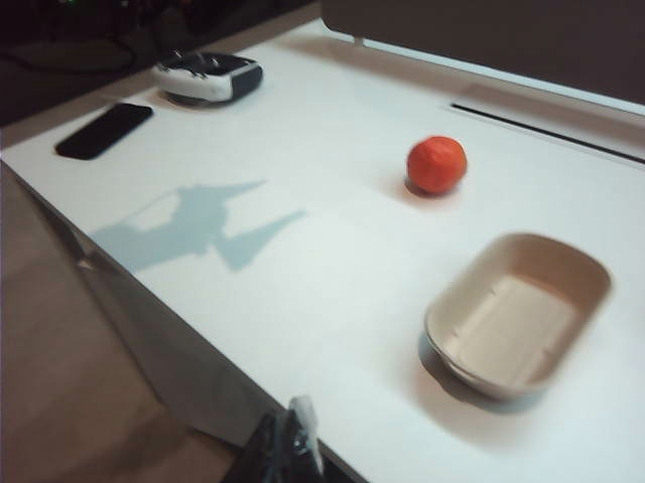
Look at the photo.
- How far away from the viewer does the point at <63, 353> sit in centimetres?
- about 136.4cm
- Camera distance of the point at <576, 193> in centimetres?
- about 58.4cm
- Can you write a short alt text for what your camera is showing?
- A white table holding a round red-orange object, a beige tray and some dark electronics, with the shadow of a gripper falling across it.
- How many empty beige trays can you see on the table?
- There is one empty beige tray on the table.
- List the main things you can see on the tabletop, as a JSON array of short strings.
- ["round red-orange object", "beige tray", "flat black phone-like object", "white and black device"]
- How far into the scene is the black phone @ <104, 130>, counting from the camera in centimetres?
- about 77.4cm
